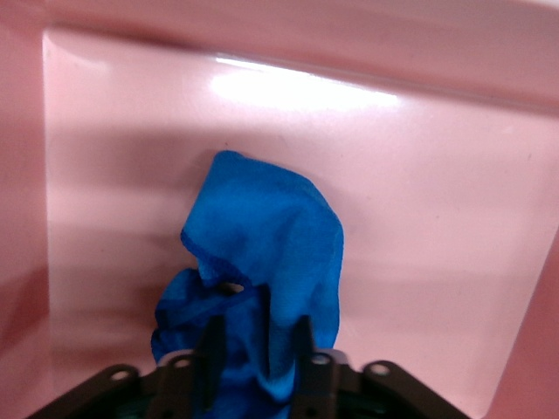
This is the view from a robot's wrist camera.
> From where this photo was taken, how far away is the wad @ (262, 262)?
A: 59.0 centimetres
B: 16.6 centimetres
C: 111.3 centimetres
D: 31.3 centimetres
B
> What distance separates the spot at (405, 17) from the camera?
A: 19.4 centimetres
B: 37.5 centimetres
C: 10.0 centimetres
C
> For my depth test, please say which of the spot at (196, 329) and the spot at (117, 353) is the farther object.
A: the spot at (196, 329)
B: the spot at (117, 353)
B
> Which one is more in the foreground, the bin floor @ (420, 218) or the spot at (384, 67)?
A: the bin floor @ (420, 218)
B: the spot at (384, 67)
B
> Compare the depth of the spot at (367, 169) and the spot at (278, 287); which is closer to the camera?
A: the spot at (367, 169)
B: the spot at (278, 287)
B
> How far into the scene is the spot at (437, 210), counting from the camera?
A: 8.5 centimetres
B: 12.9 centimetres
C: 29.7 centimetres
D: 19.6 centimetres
D
